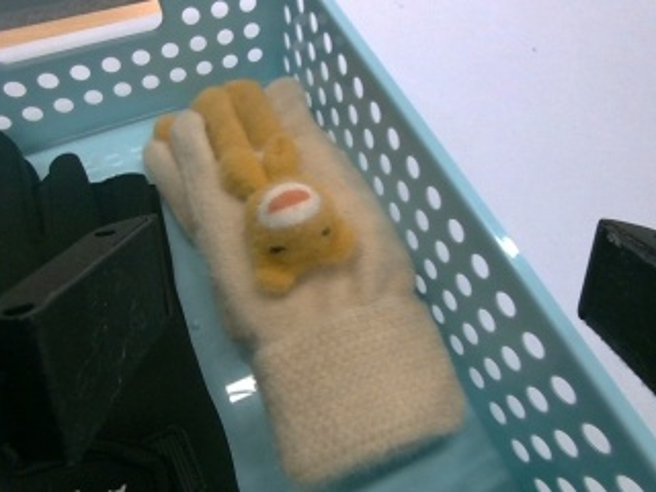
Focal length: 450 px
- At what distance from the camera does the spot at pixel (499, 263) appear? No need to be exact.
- It's 5 in away.
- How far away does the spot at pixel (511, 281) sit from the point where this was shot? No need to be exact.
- It's roughly 5 in from the lens.
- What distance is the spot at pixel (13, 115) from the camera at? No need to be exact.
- About 9 in from the camera.
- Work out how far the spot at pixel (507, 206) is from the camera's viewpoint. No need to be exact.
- Its depth is about 10 in.
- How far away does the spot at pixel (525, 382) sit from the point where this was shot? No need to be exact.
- Somewhere near 6 in.
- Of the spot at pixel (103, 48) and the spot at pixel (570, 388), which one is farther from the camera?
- the spot at pixel (103, 48)
